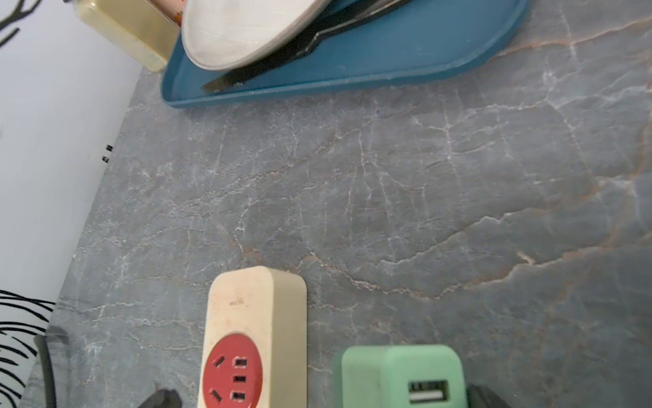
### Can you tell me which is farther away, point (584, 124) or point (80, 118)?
point (80, 118)

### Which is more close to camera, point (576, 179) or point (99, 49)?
point (576, 179)

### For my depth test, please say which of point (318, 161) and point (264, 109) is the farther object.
point (264, 109)

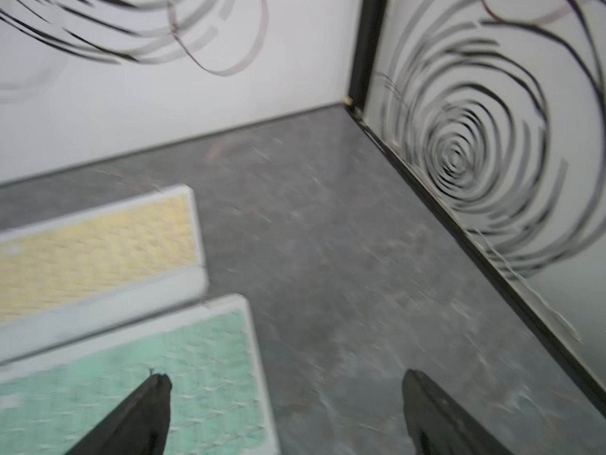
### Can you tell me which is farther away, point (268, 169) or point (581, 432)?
point (268, 169)

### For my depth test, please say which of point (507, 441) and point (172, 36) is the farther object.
point (172, 36)

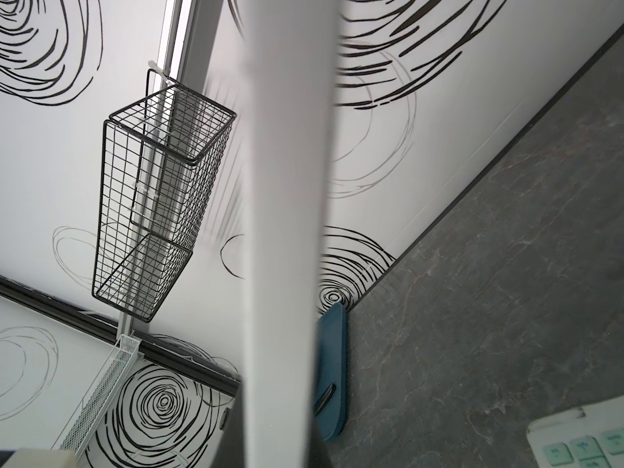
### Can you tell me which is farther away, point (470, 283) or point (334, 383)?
point (334, 383)

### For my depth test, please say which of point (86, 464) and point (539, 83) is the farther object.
point (86, 464)

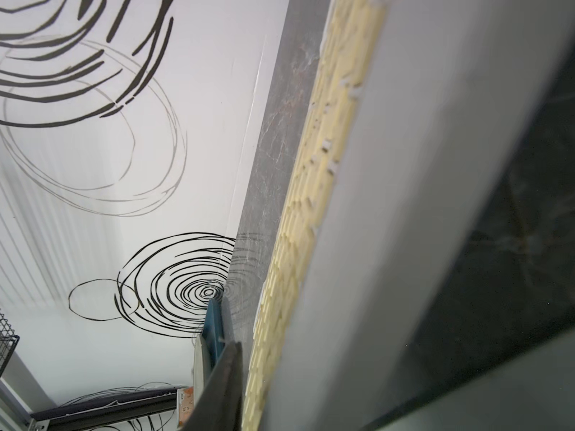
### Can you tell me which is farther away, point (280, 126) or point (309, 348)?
point (280, 126)

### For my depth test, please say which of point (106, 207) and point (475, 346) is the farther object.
point (106, 207)

